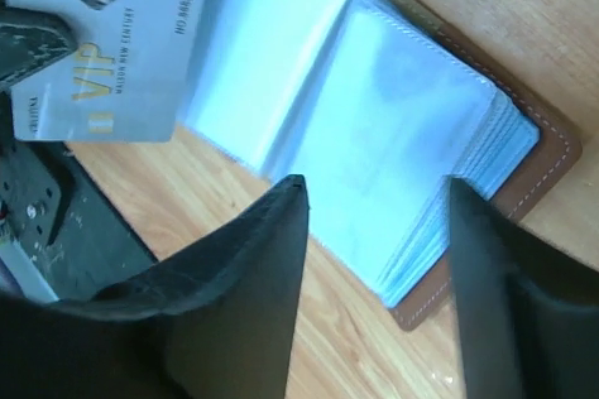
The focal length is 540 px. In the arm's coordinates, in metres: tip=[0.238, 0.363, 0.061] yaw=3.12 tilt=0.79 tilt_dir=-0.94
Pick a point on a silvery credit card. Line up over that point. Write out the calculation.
Silvery credit card: pixel (105, 38)
Going straight down, the gripper lands at: (413, 154)
Offset right in the picture ≈ -0.086 m
Offset up in the picture ≈ 0.038 m
Picture right, in the arm's axes = (cos(yaw), sin(yaw)) = (cos(3.12), sin(3.12)) = (-1.000, 0.022)
Picture up, in the arm's axes = (-sin(yaw), cos(yaw)) = (-0.022, -1.000)
Move = offset right · picture right + offset up · picture up = -0.086 · (-1.000, 0.022) + 0.038 · (-0.022, -1.000) = (0.085, -0.040) m
Goal = tip + move = (0.238, 0.363) + (0.085, -0.040) = (0.323, 0.323) m
Length of the move = √(0.085² + (-0.040)²) = 0.094 m
Lined up to begin with (within 0.02 m)? 0.094 ≥ 0.02, so no
